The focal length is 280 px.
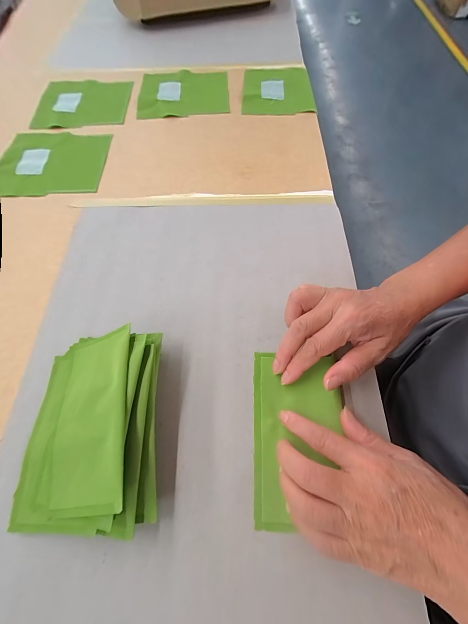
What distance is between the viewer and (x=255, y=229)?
371 mm

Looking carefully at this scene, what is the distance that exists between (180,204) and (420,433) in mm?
405

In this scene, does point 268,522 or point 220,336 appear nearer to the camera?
point 268,522

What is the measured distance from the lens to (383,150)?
154.7 cm

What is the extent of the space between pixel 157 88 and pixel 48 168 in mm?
247

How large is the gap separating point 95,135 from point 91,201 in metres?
0.150

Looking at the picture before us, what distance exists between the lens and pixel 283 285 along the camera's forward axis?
33.2 cm

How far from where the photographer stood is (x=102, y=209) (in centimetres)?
39.4

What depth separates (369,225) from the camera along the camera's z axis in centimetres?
133.5

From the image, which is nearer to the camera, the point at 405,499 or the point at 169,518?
the point at 405,499

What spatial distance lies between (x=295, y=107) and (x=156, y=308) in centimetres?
44.6

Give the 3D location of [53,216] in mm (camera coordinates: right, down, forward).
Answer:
(-251, -132, 386)

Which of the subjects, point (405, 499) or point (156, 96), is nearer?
point (405, 499)

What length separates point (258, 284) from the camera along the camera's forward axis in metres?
0.337

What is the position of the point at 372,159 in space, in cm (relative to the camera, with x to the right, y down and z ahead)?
(75.4, -82.8, 151.0)

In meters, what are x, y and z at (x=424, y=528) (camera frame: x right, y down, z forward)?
(0.123, 0.140, 0.180)

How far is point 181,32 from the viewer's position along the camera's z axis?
63.3cm

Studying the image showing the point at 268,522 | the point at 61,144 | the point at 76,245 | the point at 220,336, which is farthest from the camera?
the point at 61,144

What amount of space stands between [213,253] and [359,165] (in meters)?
1.514

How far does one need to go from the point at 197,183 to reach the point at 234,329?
23.7 centimetres

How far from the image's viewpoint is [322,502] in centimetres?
19.9

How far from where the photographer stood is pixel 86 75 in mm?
535

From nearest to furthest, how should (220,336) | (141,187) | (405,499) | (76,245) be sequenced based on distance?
(405,499)
(220,336)
(76,245)
(141,187)
